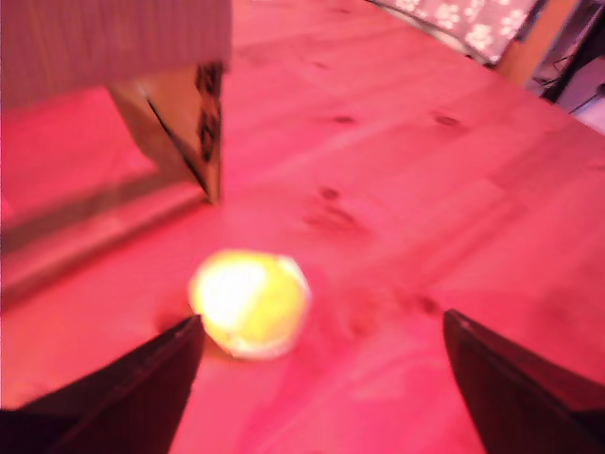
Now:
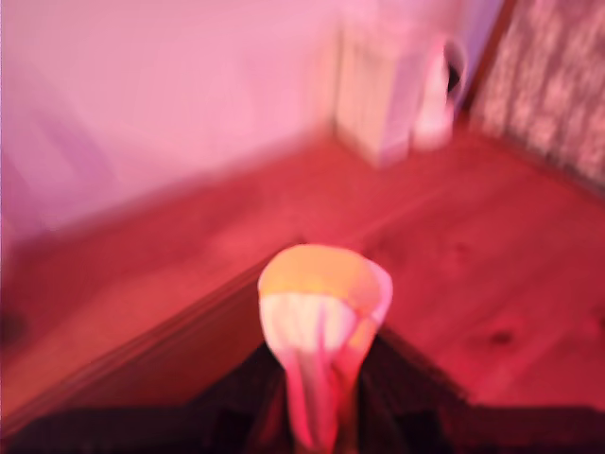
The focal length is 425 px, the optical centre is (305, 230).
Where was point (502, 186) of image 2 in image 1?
[369, 34]
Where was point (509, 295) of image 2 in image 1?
[358, 96]
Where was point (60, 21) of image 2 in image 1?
out of view
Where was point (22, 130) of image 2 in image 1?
out of view
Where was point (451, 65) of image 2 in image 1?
out of view
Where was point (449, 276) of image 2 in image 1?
[305, 80]
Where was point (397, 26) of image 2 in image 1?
out of view
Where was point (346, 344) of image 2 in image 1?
moved
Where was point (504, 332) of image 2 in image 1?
[348, 116]
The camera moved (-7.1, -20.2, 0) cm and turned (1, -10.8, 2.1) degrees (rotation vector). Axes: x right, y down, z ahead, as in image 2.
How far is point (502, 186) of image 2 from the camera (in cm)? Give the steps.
In image 1: (369, 34)
Lens distortion: small
Without the rotation = (369, 34) rotated by (-1, 10.8, -2.1) degrees = (446, 30)
Disparity in y = 30 - 186 = -156 px
Pixels from centre = 30 - 230 = -200 px
Depth = (focal length × move down - pixels from centre × move ahead) / disparity = (425 × (-20.2) - (-200) × 0) / (-156) = (-8585 - 0) / (-156) = -8585 / (-156) = 55.0 cm
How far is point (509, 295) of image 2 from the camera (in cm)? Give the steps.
In image 1: (358, 96)
Lens distortion: small
Without the rotation = (358, 96) rotated by (-1, 10.8, -2.1) degrees = (437, 95)
Disparity in y = 95 - 295 = -200 px
Pixels from centre = 95 - 230 = -135 px
Depth = (focal length × move down - pixels from centre × move ahead) / disparity = (425 × (-20.2) - (-135) × 0) / (-200) = (-8585 - 0) / (-200) = -8585 / (-200) = 42.9 cm
